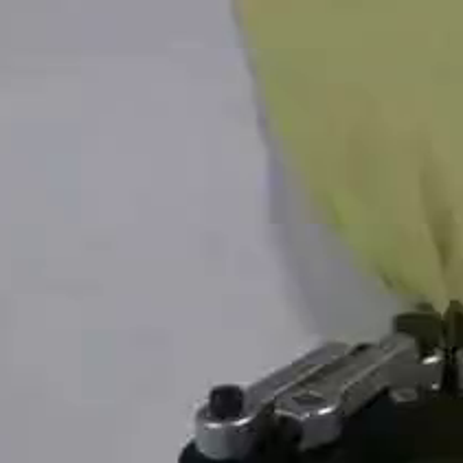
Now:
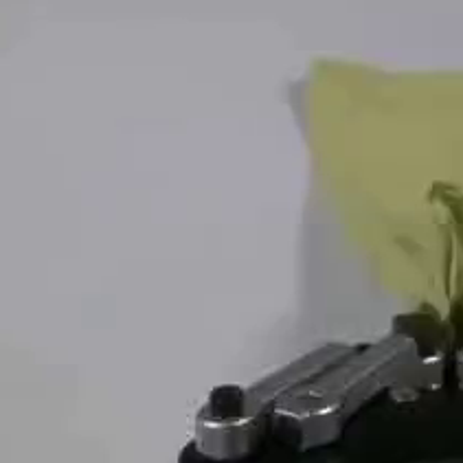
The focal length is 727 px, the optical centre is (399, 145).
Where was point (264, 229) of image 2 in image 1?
[38, 255]
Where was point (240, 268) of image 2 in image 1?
[2, 312]
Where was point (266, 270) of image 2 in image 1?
[37, 310]
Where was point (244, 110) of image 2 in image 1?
[24, 107]
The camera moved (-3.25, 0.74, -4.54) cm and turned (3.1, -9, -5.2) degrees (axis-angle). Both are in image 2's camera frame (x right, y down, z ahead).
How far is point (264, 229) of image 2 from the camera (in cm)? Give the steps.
Match in image 1: (38, 255)
Lens distortion: small
Without the rotation = (38, 255) rotated by (-3.1, 9, 5.2) degrees = (159, 261)
Disparity in x = 159 - 264 = -105 px
Pixels from centre = 159 - 399 = -240 px
Depth = (focal length * move right - pixels from centre * move ahead) / disparity = (727 * (-3.25) - (-240) * (-4.54)) / (-105) = (-2362.75 - 1089.6) / (-105) = -3452.35 / (-105) = 32.9 cm
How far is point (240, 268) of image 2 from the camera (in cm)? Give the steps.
Match in image 1: (2, 312)
Lens distortion: small
Without the rotation = (2, 312) rotated by (-3.1, 9, 5.2) degrees = (122, 311)
Disparity in x = 122 - 240 = -118 px
Pixels from centre = 122 - 399 = -277 px
Depth = (focal length * move right - pixels from centre * move ahead) / disparity = (727 * (-3.25) - (-277) * (-4.54)) / (-118) = (-2362.75 - 1257.58) / (-118) = -3620.33 / (-118) = 30.7 cm
